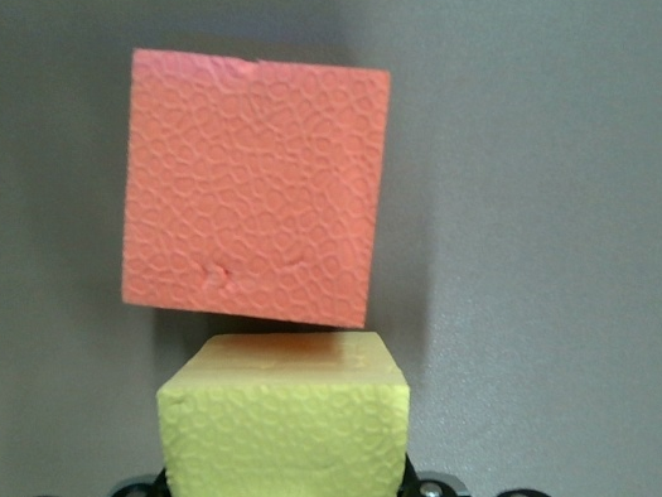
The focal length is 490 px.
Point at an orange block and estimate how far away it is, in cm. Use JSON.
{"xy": [254, 187], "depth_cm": 11.0}
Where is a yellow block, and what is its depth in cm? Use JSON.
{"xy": [284, 452], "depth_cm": 10.9}
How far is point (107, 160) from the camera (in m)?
0.172
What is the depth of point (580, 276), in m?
0.171
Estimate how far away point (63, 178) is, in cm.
17.4
